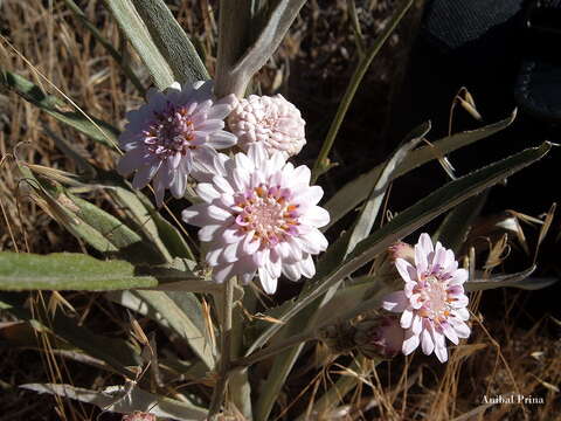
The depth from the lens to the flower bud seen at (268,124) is 18.0 centimetres.
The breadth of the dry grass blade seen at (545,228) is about 0.2 centimetres.
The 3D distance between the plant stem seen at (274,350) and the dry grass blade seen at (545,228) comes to 6.9 centimetres.
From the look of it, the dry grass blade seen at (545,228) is 21.9 centimetres from the camera.
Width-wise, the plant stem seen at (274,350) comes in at 0.2 centimetres.
